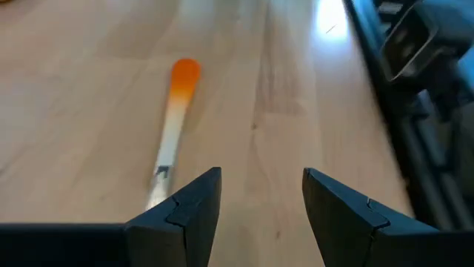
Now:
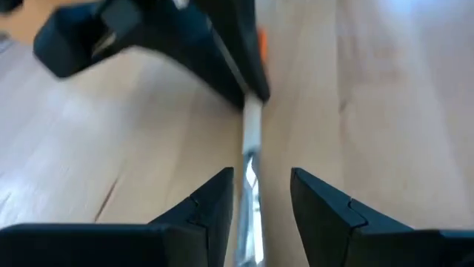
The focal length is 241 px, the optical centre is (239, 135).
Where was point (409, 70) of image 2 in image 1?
[307, 109]
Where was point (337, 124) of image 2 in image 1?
[247, 142]
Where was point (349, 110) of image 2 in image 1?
[259, 132]
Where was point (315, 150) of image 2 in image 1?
[225, 162]
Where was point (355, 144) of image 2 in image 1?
[259, 161]
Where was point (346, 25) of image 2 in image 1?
[268, 64]
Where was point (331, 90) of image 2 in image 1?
[247, 113]
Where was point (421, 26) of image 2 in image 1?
[319, 78]
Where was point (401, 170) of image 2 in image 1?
[289, 184]
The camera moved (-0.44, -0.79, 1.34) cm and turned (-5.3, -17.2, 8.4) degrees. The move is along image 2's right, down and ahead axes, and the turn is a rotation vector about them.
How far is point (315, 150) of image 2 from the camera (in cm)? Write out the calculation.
Match in image 1: (225, 162)
Lens distortion: small
Without the rotation = (225, 162) rotated by (5.3, 17.2, -8.4) degrees = (301, 136)
Disparity in x = 301 − 315 = -14 px
Pixels from centre = 301 − 239 = 62 px
Depth = (focal length × move right − pixels from centre × move ahead) / disparity = (241 × (-0.44) − 62 × 1.34) / (-14) = (-106.04 − 83.08) / (-14) = -189.12 / (-14) = 13.5 cm
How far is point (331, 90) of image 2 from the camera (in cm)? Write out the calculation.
Match in image 1: (247, 113)
Lens distortion: small
Without the rotation = (247, 113) rotated by (5.3, 17.2, -8.4) degrees = (317, 82)
Disparity in x = 317 − 331 = -14 px
Pixels from centre = 317 − 239 = 78 px
Depth = (focal length × move right − pixels from centre × move ahead) / disparity = (241 × (-0.44) − 78 × 1.34) / (-14) = (-106.04 − 104.52) / (-14) = -210.56 / (-14) = 15.0 cm
